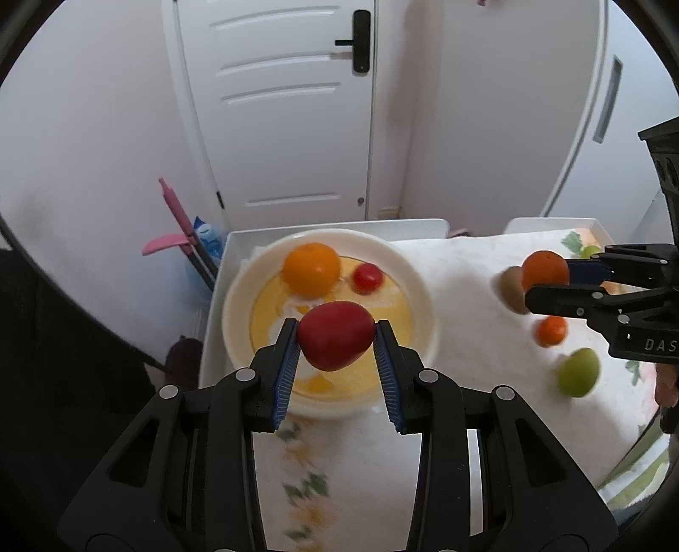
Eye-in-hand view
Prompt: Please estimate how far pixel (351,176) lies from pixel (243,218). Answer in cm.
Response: About 60 cm.

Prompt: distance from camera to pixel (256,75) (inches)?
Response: The depth is 31 in.

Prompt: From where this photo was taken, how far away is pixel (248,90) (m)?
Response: Approximately 0.82 m.

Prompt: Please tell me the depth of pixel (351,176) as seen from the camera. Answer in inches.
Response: The camera is 47 in from pixel (351,176).

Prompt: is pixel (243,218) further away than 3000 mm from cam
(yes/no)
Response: No

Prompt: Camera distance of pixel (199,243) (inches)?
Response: It's about 17 in away.

